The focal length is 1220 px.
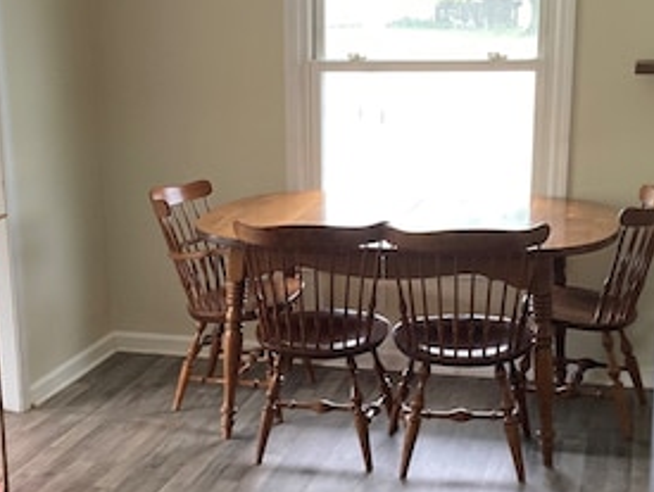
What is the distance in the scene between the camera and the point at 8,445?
430cm

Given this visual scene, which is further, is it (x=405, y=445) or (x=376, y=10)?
(x=376, y=10)

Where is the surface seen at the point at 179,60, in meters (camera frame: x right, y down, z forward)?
(-0.63, -0.78, 5.23)

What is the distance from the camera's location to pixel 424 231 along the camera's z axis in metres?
3.86

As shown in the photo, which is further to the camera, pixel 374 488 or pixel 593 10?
pixel 593 10

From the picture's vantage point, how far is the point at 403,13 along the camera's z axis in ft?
16.4

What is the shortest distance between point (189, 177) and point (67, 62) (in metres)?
0.69

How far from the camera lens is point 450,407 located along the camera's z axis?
185 inches

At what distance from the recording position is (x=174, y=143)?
5282 millimetres

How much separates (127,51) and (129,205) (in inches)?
26.1

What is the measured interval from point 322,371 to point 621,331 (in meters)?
1.34

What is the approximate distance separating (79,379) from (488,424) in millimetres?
1746

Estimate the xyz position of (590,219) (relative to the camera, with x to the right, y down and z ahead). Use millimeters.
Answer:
(948, -90, 4449)

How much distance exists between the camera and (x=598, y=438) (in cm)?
434

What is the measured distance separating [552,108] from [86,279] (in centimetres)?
207

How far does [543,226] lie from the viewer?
151 inches

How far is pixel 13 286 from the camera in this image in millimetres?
4604

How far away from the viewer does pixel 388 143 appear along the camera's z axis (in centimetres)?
510

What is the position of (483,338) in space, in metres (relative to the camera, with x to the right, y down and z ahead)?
(0.51, 0.30, 3.95)

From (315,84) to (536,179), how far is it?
0.98 m

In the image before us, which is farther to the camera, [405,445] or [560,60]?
[560,60]
